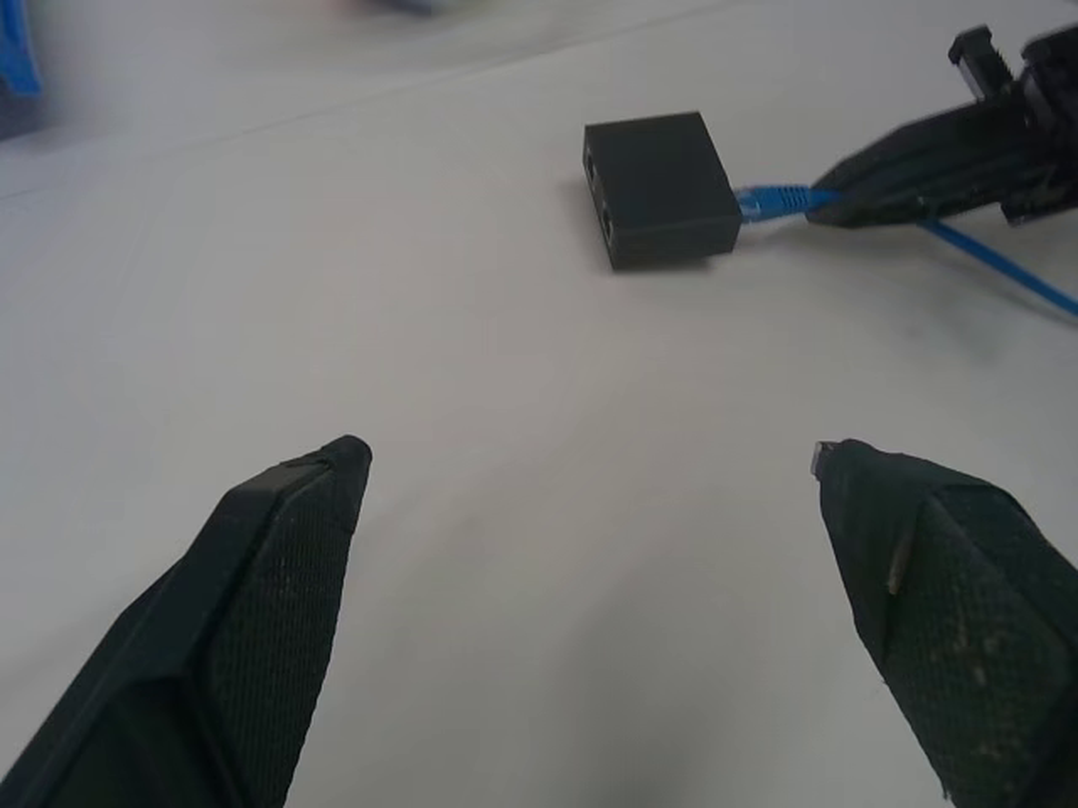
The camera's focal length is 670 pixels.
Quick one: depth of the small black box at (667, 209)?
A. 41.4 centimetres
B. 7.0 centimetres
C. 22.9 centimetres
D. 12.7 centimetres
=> C.
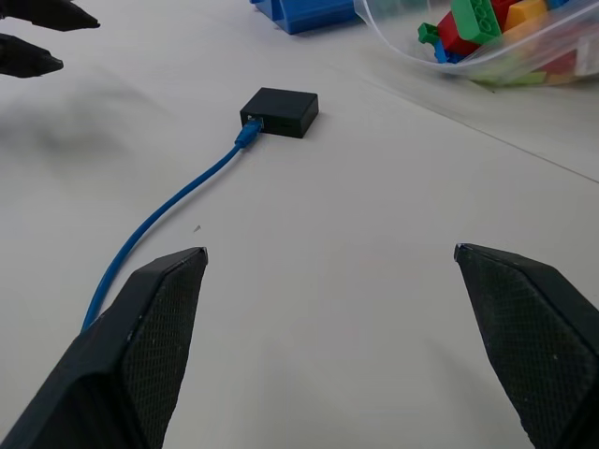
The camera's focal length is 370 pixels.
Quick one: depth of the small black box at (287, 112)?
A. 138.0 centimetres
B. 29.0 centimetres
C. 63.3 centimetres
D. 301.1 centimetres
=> B.
